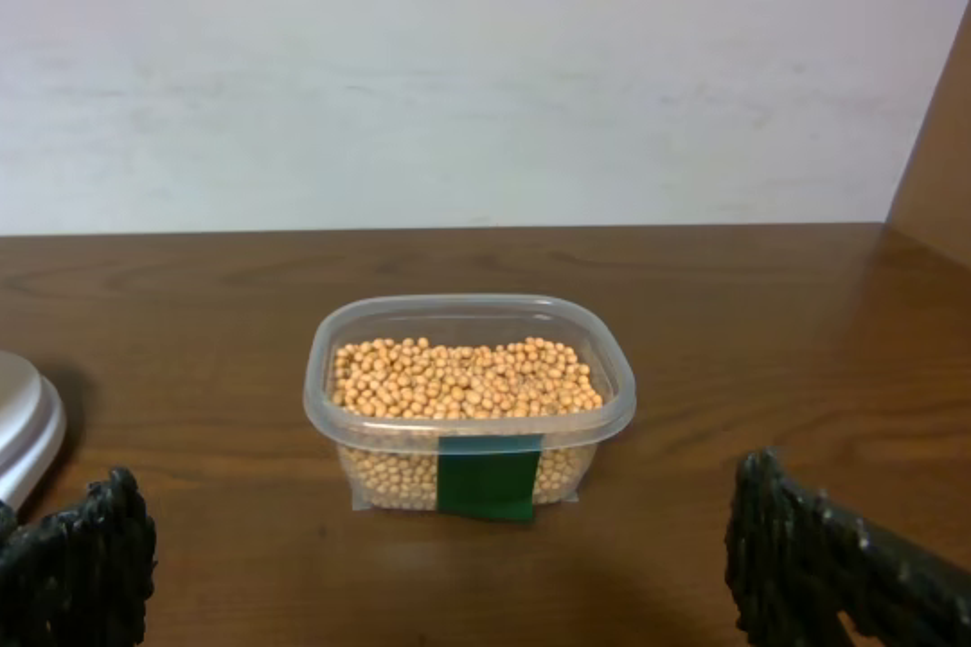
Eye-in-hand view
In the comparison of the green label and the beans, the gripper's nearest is the green label.
